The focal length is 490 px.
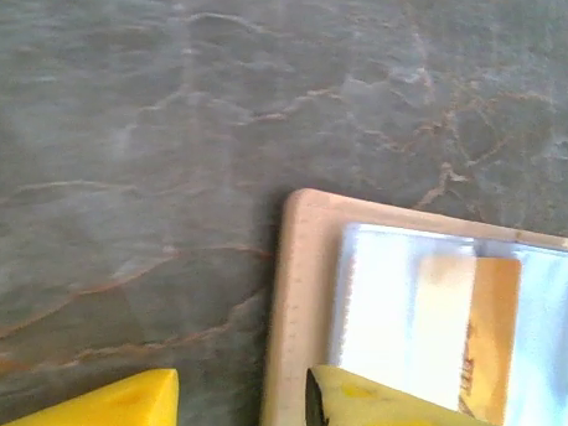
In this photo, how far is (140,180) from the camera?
8.5 centimetres

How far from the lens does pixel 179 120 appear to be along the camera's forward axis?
0.089 m

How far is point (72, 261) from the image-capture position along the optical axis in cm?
7.8

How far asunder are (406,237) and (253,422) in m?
0.058

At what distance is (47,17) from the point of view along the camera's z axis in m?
0.073

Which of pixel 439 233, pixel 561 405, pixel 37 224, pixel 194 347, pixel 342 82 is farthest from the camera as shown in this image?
pixel 561 405

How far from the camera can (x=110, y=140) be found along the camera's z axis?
0.265 feet

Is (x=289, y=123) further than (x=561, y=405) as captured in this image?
No

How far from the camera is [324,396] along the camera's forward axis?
0.255 ft

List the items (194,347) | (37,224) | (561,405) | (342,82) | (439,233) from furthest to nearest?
(561,405) > (439,233) > (342,82) > (194,347) > (37,224)

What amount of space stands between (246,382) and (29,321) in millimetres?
47

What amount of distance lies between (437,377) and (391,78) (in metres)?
0.081

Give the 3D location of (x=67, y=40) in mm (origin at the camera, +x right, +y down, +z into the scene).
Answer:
(-35, -28, 75)

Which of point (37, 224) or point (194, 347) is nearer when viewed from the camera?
point (37, 224)

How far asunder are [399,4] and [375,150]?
0.038 metres

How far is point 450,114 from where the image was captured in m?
0.145

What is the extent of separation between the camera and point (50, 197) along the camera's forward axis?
0.075 metres

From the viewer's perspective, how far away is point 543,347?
17.8 centimetres

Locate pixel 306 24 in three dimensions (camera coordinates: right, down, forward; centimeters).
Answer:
(0.5, -4.1, 10.7)

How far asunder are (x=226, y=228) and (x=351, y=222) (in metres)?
0.031

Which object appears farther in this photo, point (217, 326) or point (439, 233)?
point (439, 233)

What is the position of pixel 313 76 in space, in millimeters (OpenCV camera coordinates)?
(6, -31, 109)

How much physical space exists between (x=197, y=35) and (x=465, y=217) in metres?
0.101
